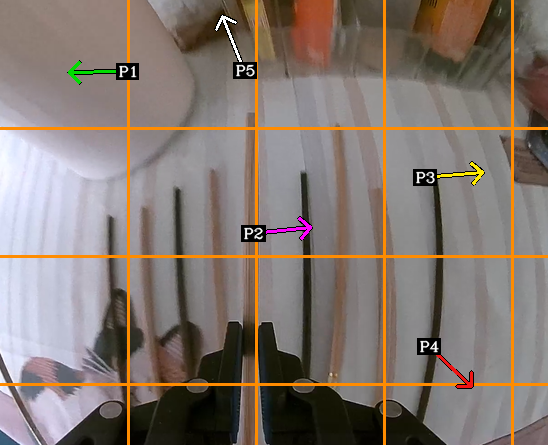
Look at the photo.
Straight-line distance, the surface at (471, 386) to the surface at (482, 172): 13.4 centimetres.
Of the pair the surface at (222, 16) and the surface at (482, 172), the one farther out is the surface at (222, 16).
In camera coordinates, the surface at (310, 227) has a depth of 14.9 centimetres.
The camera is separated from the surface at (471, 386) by 11.5 centimetres.
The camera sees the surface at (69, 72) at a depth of 10.3 centimetres.
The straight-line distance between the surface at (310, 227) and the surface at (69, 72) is 15.7 centimetres.
